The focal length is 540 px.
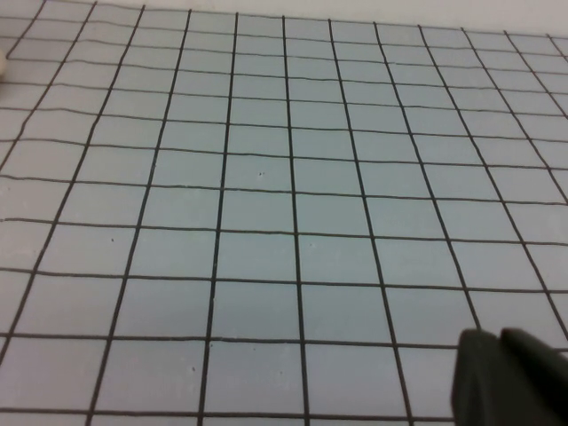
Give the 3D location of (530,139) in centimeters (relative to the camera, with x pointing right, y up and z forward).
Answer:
(21.3, 7.3, 46.6)

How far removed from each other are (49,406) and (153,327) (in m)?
0.063

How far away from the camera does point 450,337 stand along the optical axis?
0.311 meters

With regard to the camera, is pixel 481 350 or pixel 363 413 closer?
pixel 481 350

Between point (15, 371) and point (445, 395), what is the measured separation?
219mm

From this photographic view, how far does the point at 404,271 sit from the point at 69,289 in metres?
0.201

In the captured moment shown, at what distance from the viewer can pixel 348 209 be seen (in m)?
0.380

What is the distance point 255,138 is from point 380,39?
229 mm

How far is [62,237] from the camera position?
33.4 cm

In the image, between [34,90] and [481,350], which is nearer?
[481,350]

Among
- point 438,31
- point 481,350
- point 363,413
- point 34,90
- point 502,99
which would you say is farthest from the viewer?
point 438,31

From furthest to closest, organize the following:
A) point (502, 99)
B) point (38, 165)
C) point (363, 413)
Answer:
point (502, 99), point (38, 165), point (363, 413)

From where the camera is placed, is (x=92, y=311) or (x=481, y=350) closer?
(x=481, y=350)

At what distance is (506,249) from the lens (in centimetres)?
36.7

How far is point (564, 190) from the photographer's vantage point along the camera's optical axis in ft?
1.379

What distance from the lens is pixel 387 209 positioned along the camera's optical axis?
1.261 feet

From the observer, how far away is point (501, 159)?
0.441 m

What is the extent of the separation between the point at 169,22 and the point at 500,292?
16.17 inches

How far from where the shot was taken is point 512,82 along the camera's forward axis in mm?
535

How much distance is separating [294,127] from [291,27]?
17.9 cm

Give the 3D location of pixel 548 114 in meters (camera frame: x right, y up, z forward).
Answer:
(0.245, 0.102, 0.499)

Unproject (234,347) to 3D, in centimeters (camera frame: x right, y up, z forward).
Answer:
(-2.6, -6.7, 29.2)

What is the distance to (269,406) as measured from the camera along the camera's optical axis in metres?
0.270
